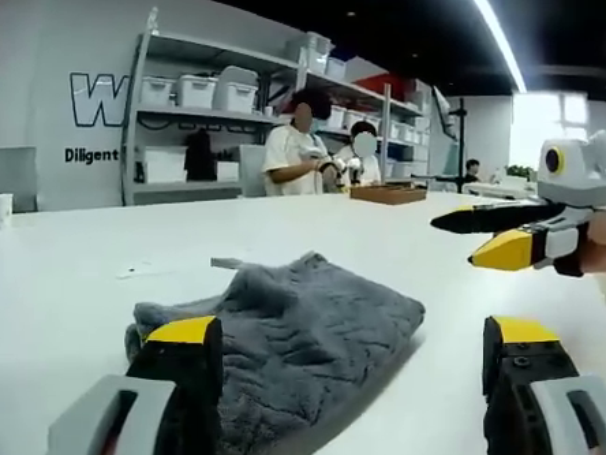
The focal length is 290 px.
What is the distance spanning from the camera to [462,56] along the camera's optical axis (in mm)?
3438

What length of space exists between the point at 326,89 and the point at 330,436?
11.274 ft

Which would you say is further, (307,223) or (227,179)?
(227,179)

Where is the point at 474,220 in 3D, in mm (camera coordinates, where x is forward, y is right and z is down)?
(257, 172, -3)

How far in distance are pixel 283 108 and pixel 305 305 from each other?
298.7 centimetres

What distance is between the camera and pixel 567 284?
12.85 inches

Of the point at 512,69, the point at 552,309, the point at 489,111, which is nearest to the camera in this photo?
the point at 552,309

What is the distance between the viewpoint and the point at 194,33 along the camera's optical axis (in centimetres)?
222.4

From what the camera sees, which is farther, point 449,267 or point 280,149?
point 280,149

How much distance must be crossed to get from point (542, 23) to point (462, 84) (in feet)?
8.131

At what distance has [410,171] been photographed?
439.5 centimetres

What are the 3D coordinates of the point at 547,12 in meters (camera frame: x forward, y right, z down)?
(1.679, 2.724, -2.414)

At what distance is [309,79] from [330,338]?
9.929 feet

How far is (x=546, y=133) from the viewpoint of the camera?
144.77 inches

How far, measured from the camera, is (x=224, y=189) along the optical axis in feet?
8.741

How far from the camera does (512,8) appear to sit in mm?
1905

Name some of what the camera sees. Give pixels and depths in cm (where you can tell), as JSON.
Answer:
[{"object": "small paper cup", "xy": [0, 208]}, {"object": "white table", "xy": [44, 291]}, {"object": "folded grey towel", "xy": [283, 338], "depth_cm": 20.8}]

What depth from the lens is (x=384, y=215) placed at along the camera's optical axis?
94.1 cm
